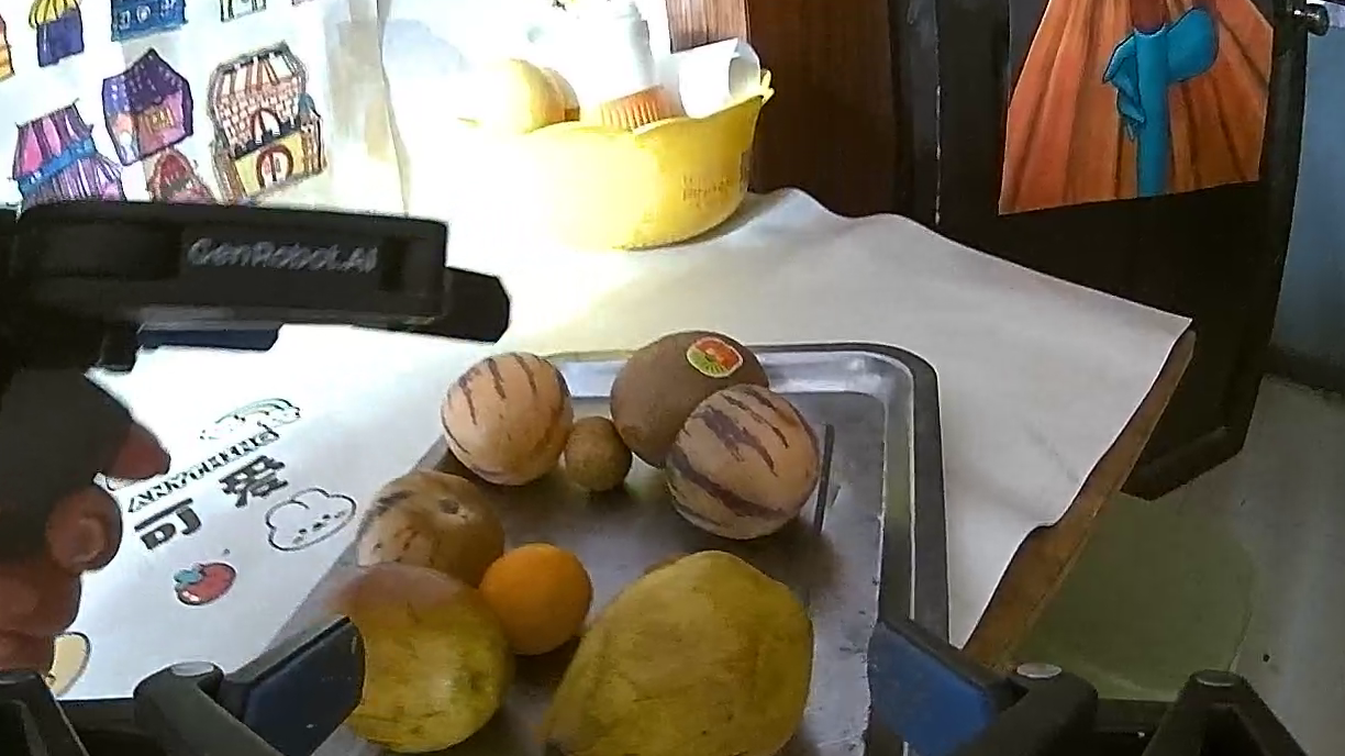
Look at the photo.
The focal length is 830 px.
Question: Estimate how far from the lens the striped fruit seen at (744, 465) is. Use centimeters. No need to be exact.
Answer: 25 centimeters.

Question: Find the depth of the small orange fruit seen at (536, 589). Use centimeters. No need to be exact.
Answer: 23 centimeters.

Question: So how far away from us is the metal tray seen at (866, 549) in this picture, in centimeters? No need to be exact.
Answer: 26 centimeters.

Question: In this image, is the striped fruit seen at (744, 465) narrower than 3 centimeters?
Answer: No.

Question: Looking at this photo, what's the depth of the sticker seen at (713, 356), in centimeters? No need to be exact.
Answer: 30 centimeters.

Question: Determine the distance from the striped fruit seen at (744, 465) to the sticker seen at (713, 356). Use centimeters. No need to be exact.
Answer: 6 centimeters.

